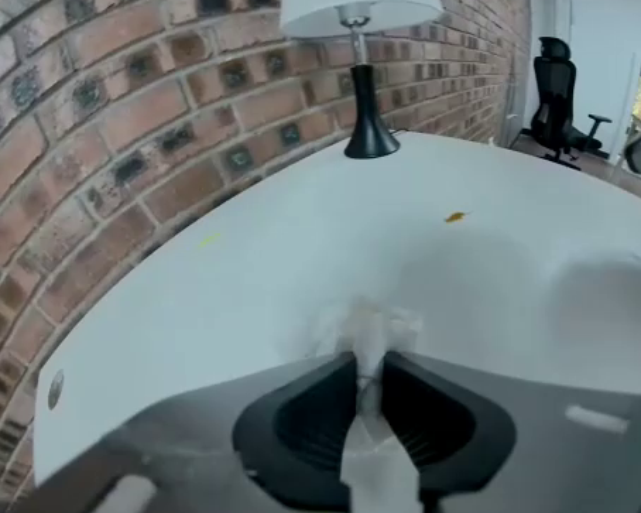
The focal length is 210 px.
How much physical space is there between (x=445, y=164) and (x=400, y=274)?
0.654ft

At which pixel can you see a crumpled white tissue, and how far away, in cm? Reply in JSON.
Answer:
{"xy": [369, 341], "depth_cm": 10.5}

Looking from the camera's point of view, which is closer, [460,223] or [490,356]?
[490,356]

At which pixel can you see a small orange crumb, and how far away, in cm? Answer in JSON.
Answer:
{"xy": [453, 216], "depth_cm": 17.2}

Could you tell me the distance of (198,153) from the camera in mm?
281

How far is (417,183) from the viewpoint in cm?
22.7

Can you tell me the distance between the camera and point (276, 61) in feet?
0.881

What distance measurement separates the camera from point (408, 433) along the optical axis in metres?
0.077

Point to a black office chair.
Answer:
(556, 102)

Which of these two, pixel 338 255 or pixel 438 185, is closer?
pixel 338 255

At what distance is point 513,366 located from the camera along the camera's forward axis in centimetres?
8.2

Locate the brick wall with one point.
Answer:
[116, 91]

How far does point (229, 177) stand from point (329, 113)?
224mm

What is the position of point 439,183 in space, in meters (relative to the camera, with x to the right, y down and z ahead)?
(0.137, -0.087, 0.216)

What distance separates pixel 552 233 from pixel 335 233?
8.08 inches

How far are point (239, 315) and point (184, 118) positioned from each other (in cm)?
27.5

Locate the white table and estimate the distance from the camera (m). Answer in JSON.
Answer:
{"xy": [497, 257], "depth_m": 0.129}

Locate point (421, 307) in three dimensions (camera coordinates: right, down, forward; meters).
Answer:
(0.064, 0.034, 0.127)

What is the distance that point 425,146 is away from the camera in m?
0.297

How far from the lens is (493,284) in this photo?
0.118m

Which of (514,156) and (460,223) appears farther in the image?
(514,156)

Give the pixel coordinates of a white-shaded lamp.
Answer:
[357, 17]

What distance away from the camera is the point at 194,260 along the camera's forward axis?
0.789 ft
